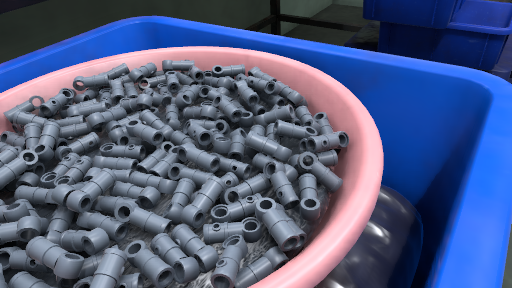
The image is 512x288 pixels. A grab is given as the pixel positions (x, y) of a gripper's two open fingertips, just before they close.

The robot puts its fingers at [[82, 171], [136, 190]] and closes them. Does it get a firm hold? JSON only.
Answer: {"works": true}

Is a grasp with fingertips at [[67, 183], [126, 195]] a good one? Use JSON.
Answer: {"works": true}

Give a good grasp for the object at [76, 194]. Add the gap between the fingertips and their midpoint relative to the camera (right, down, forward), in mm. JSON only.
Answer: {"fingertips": [[67, 176], [144, 186]], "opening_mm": 64, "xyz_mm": [-100, 25, 257]}

